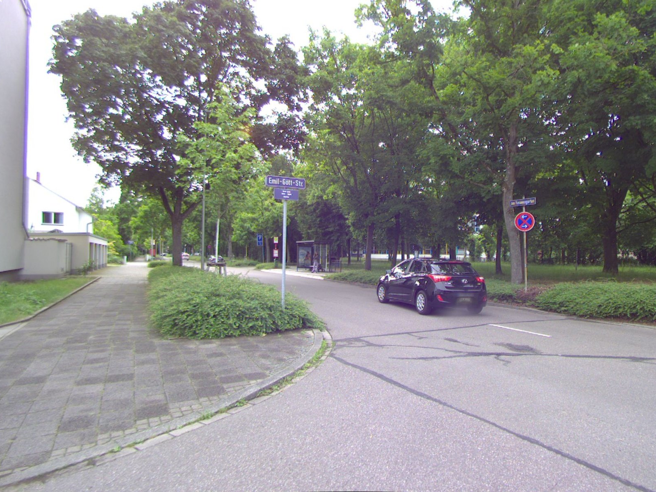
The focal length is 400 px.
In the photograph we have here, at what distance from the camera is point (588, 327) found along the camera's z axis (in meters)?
8.20

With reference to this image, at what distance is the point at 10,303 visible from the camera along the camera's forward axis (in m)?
8.89

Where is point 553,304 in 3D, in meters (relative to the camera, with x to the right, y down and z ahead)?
(6.55, 1.63, 11.27)

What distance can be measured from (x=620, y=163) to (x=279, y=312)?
51.7 ft

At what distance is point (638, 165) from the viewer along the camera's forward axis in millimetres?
14415

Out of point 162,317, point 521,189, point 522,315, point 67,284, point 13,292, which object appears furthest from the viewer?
point 521,189

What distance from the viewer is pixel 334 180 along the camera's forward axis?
23998 mm

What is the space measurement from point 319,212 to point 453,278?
3164 cm

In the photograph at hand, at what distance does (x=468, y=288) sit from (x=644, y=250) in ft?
148

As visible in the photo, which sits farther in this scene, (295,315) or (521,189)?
(521,189)

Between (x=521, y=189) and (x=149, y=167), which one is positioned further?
(x=149, y=167)

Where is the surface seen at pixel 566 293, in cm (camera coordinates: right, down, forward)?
(674, 130, 1094)

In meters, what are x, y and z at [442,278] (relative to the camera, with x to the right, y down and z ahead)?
(2.82, 0.77, 9.71)

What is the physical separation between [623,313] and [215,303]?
9.91 meters

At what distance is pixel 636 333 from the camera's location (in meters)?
7.73

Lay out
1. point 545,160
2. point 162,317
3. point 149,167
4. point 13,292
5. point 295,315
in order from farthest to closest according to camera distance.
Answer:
point 149,167
point 545,160
point 13,292
point 295,315
point 162,317

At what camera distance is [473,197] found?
22156 millimetres

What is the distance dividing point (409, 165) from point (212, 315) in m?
15.9

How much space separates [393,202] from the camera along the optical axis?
22.1m

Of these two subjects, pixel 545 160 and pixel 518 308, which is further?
pixel 545 160

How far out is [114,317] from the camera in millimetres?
8833

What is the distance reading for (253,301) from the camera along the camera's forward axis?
8052 mm

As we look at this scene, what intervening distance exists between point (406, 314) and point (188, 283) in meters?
5.04
